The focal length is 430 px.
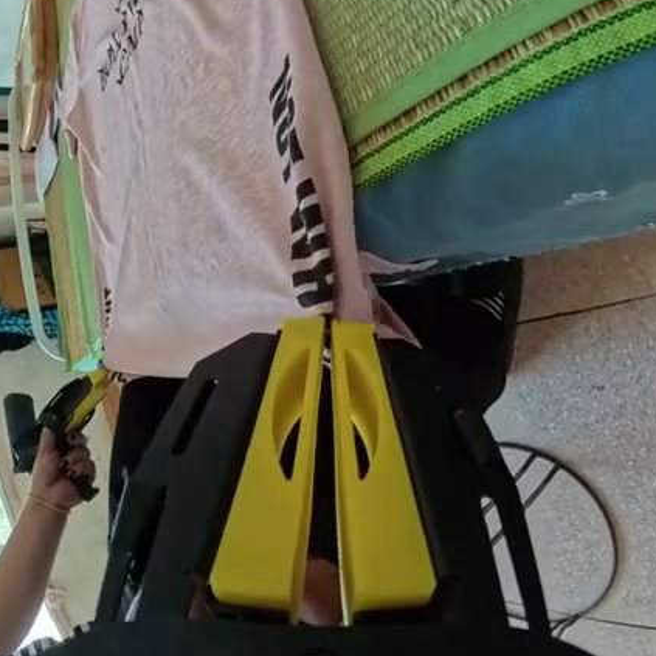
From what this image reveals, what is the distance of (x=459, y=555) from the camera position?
62 millimetres

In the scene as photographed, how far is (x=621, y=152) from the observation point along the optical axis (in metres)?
0.145

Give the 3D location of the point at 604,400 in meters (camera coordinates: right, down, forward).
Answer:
(0.476, 0.123, 0.654)

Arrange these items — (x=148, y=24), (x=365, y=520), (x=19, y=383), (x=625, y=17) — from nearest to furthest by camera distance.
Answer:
(x=365, y=520)
(x=625, y=17)
(x=148, y=24)
(x=19, y=383)

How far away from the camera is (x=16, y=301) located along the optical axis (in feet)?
8.041

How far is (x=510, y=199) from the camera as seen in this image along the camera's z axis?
0.190 m

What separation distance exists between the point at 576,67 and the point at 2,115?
6.495 ft

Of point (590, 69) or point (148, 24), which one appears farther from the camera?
point (148, 24)

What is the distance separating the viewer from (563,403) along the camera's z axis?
0.712 m

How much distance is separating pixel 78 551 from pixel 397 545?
12.222 feet

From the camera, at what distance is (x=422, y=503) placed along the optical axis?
71 millimetres

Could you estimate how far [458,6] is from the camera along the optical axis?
0.148 meters

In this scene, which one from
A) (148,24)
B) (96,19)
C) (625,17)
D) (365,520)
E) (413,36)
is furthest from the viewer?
(96,19)

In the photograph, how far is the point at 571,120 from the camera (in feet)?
0.452

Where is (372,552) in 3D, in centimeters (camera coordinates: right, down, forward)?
(0.7, 3.6, 6.4)

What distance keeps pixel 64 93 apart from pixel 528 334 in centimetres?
114.1

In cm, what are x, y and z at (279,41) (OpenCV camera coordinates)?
(-2.8, -17.0, 22.4)

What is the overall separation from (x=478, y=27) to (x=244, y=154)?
0.179 metres

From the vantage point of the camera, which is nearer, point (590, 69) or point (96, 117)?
point (590, 69)

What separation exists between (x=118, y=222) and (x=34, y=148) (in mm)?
958

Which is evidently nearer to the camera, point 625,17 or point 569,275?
point 625,17

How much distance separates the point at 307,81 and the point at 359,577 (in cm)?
22.3

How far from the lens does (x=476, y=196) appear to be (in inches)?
7.57
